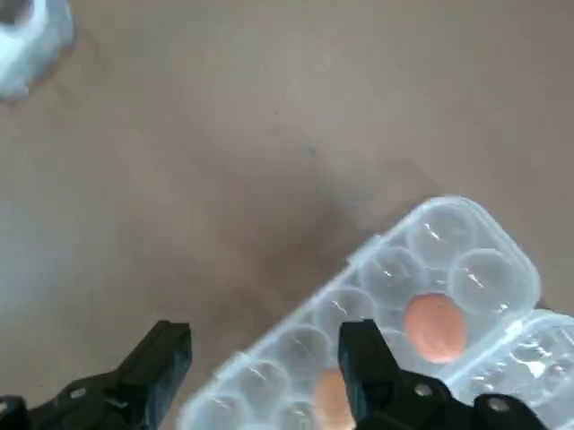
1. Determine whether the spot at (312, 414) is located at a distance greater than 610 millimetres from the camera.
no
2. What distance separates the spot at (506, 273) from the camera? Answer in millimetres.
Roughly 259 millimetres from the viewpoint.
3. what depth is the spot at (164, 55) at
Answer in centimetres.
I'd say 28.2 centimetres.
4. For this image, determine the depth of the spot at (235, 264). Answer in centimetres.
That's 30.3 centimetres.
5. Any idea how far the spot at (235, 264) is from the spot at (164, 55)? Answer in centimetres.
approx 18.3 centimetres
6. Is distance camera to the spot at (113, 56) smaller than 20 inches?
yes
